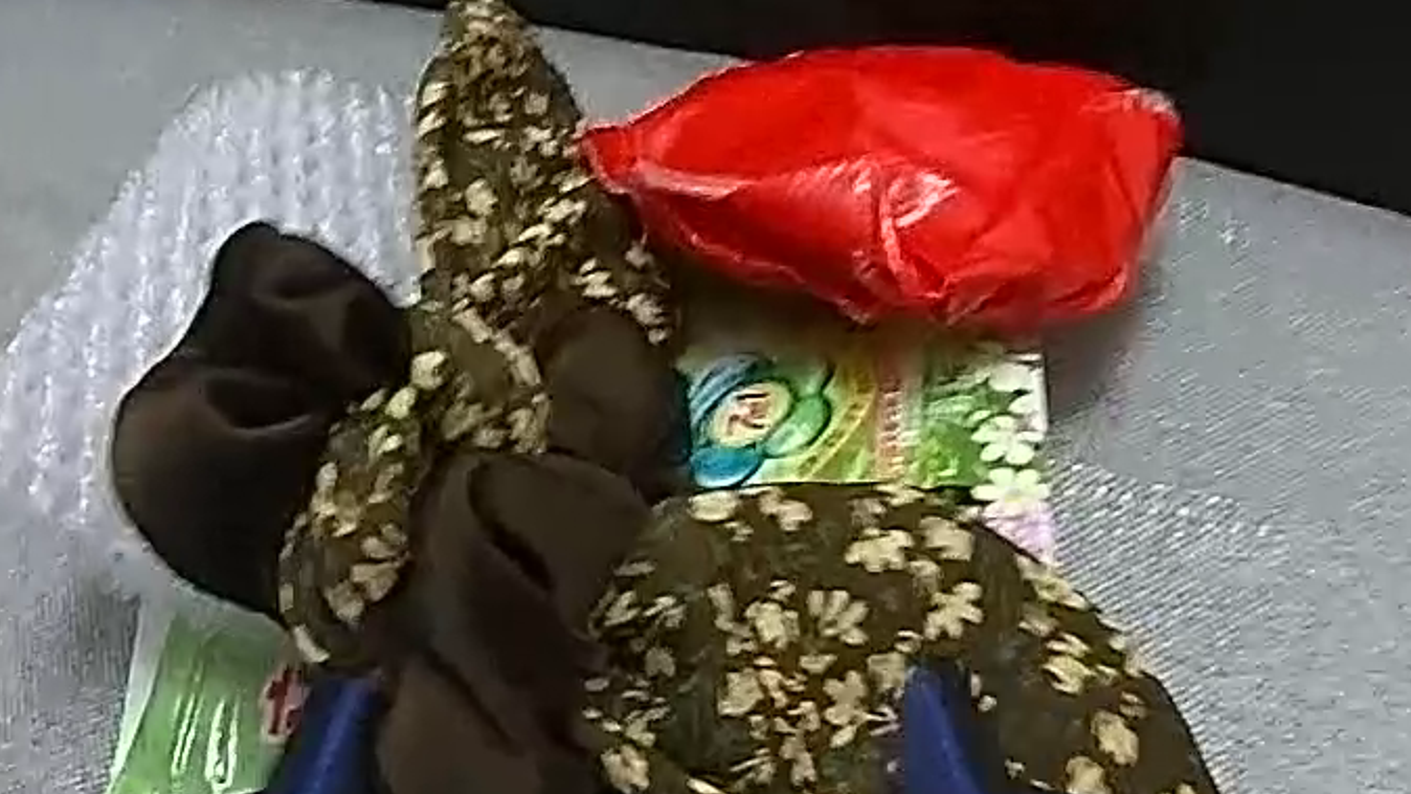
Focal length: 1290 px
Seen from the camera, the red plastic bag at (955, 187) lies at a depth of 6.5 inches.
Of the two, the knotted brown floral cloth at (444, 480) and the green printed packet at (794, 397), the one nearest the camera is the knotted brown floral cloth.
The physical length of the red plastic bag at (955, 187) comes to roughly 3.3 inches.
